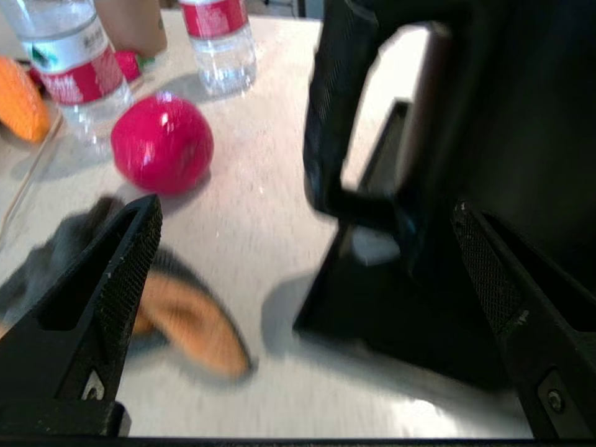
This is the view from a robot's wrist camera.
Operator: Let me know the depth of the red ball at (162, 142). Use centimetres.
Robot: About 30.0 cm.
Operator: I need to know which of pixel (590, 30) and pixel (3, 174) is farther from the camera.
Robot: Pixel (3, 174).
Operator: the depth at pixel (595, 151) (centimetres)?
Robot: About 16.2 cm.
Operator: Is pixel (478, 426) set back farther from the camera than pixel (288, 234)? Answer yes or no.
Robot: No.
Operator: Can you tell how far pixel (302, 220) is from the camera (centimetres)?
Robot: About 32.2 cm.
Operator: Pixel (343, 212) is less than 50 cm from camera, true? Answer yes or no.
Robot: Yes.
